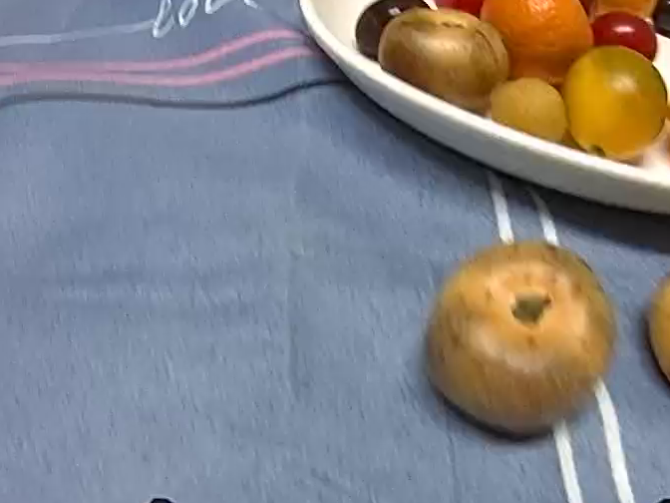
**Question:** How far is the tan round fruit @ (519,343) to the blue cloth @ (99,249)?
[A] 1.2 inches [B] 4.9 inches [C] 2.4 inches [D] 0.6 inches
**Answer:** B

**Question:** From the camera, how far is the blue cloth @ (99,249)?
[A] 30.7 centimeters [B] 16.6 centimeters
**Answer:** B

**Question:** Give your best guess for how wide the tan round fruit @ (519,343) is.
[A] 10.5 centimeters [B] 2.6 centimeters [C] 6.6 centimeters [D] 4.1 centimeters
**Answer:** D

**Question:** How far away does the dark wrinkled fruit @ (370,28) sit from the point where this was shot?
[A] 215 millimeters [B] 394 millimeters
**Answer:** A

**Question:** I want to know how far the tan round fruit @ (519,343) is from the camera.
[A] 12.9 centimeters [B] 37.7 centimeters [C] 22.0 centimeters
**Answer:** A

